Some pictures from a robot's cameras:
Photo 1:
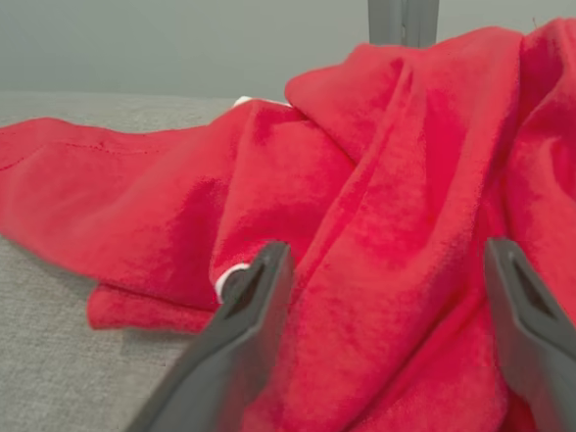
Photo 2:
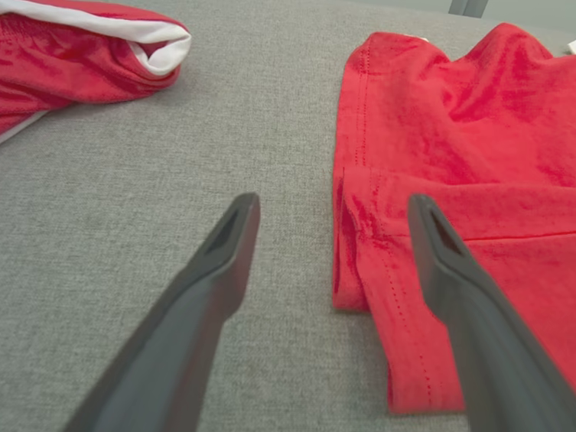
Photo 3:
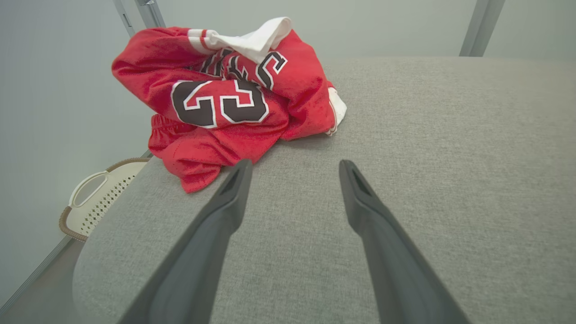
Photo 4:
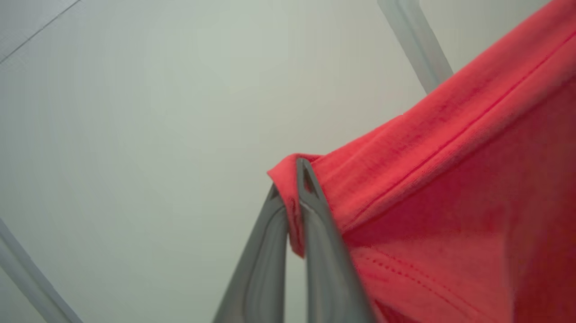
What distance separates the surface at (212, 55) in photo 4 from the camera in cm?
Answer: about 43.5 cm
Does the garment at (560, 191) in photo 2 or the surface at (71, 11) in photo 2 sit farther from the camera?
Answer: the surface at (71, 11) in photo 2
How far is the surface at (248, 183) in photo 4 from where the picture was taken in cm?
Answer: about 46.4 cm
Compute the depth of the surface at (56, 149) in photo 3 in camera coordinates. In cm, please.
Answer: about 48.9 cm
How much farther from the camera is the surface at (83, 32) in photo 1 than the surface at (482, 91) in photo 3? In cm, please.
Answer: 32.8 cm
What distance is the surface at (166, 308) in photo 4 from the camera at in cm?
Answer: about 49.1 cm
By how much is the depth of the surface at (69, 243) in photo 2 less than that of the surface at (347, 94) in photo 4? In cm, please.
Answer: 28.1 cm
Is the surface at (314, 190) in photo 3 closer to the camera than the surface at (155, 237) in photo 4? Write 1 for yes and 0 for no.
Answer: 1
